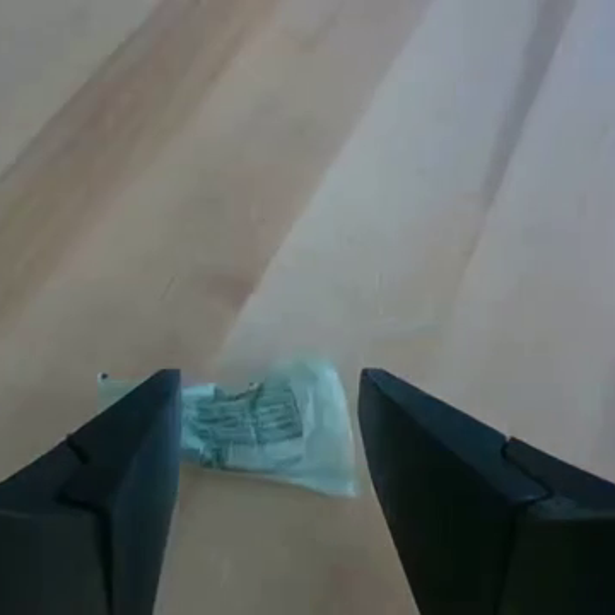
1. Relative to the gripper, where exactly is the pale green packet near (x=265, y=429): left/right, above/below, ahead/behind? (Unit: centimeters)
0.3 cm to the left, 1.1 cm down and 0.6 cm forward
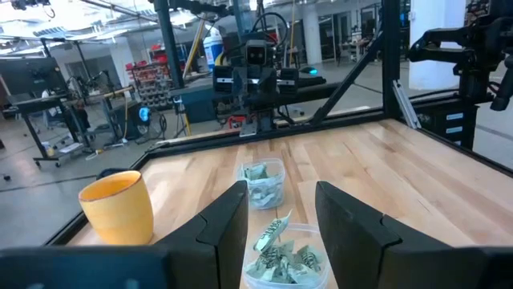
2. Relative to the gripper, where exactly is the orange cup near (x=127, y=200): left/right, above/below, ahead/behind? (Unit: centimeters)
17.4 cm to the left, 11.5 cm down and 18.0 cm forward
